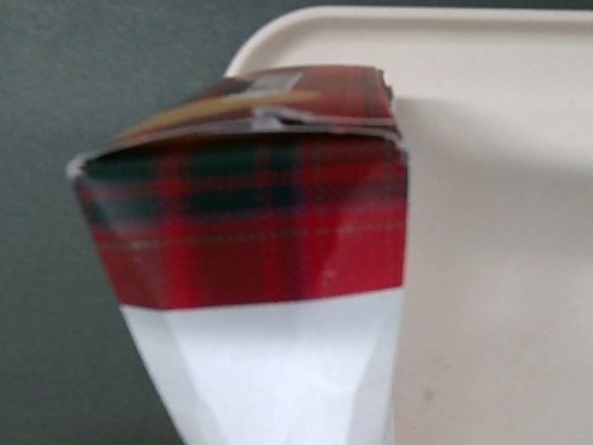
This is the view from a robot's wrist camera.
the spot at pixel (516, 243) z distance from camera	223 mm.
farther from camera (the spot at pixel (200, 323) vs the spot at pixel (466, 346))	The spot at pixel (466, 346).
camera depth of the spot at pixel (564, 69)	213 mm.
the spot at pixel (561, 411) camera depth	233 mm.
the spot at pixel (568, 182) camera depth	219 mm.
depth to the spot at pixel (482, 23)	209 mm.
